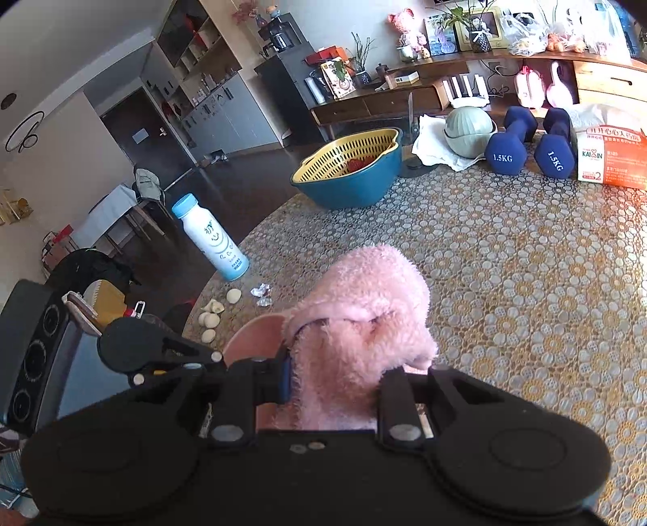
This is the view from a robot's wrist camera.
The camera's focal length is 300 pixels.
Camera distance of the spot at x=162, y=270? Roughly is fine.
89 inches
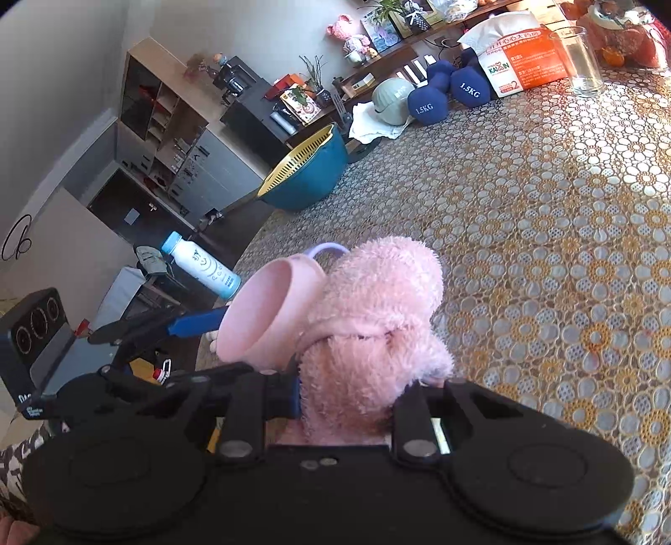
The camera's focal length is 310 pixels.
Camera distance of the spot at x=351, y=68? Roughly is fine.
72 inches
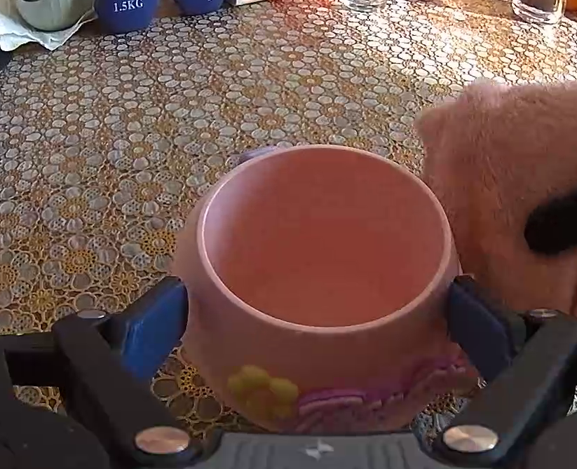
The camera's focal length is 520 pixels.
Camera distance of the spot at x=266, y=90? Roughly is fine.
16 inches
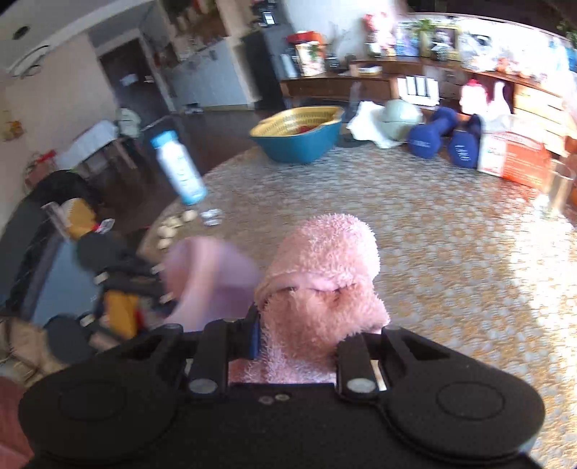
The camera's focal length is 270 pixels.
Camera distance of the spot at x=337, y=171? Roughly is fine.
18 inches
